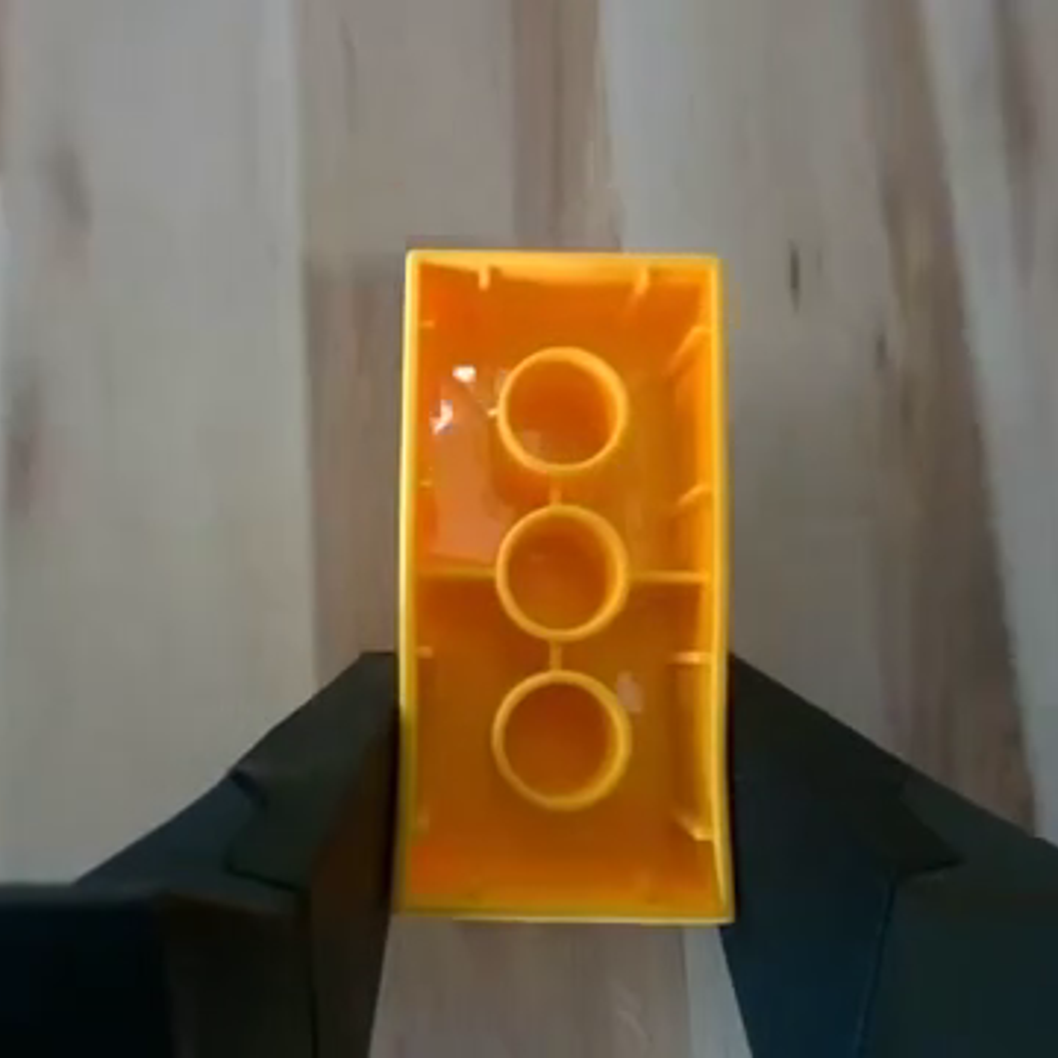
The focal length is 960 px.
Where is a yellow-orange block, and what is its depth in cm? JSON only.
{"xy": [559, 821], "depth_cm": 9.0}
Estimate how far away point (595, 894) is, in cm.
8.7
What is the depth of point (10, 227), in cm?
13.7
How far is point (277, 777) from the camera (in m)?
0.073
